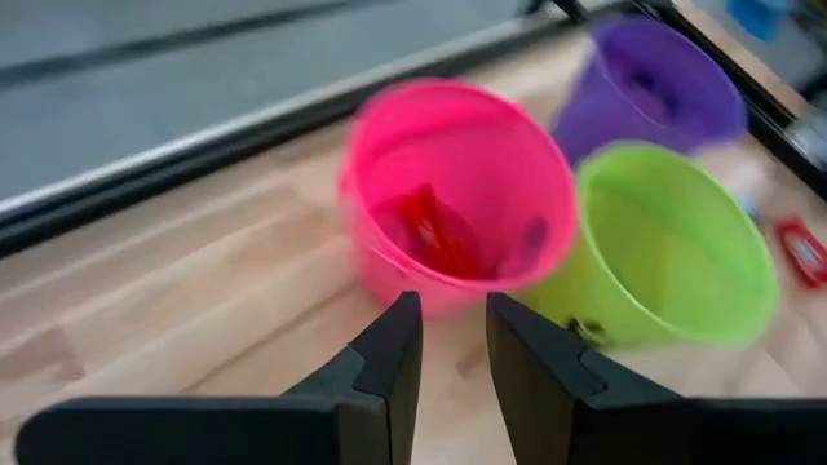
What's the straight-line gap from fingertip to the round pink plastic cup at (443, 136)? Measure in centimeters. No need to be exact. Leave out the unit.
22
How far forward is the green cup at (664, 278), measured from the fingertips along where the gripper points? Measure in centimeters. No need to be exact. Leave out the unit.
22
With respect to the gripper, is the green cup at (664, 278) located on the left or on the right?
right
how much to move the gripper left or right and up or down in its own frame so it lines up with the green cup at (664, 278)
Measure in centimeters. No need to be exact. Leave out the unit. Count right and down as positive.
(20, 10)
